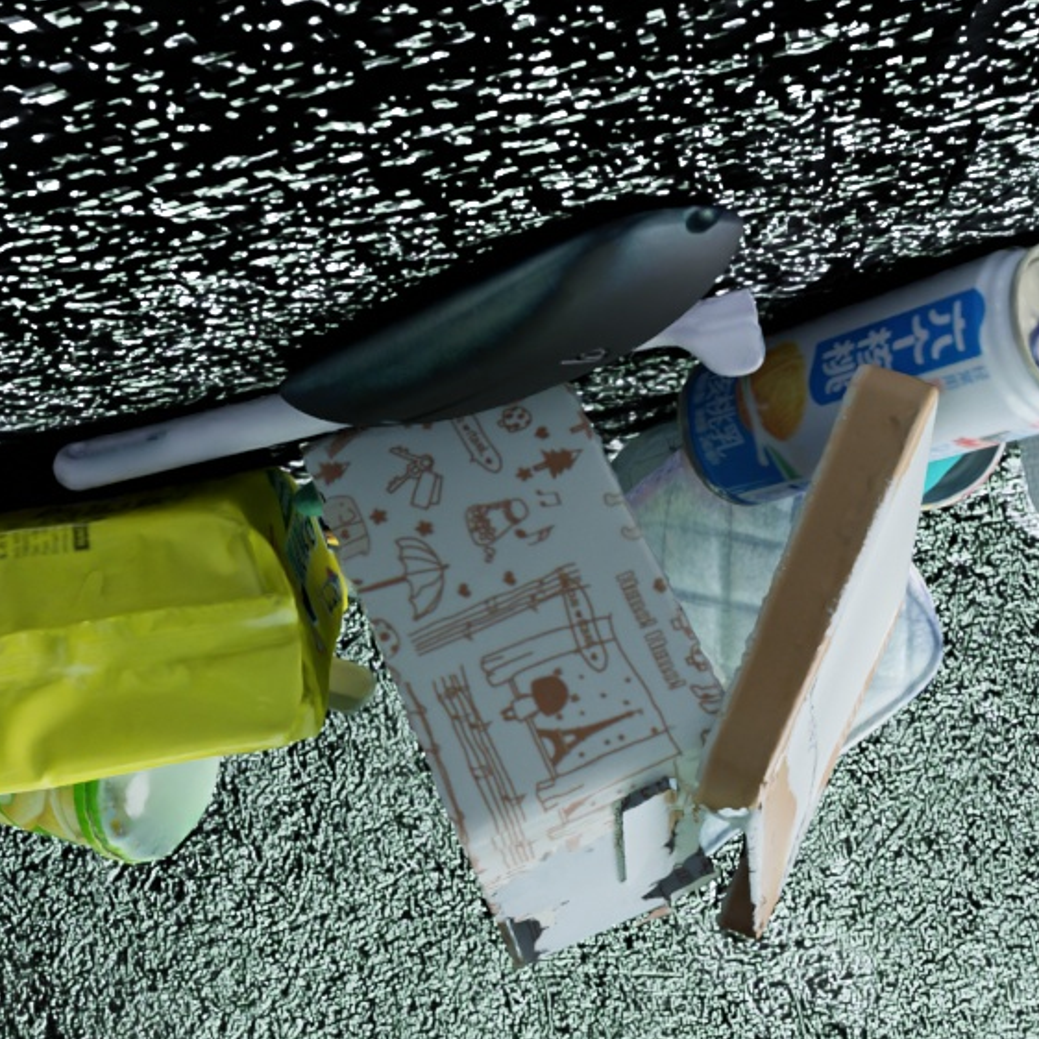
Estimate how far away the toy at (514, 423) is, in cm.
56.1
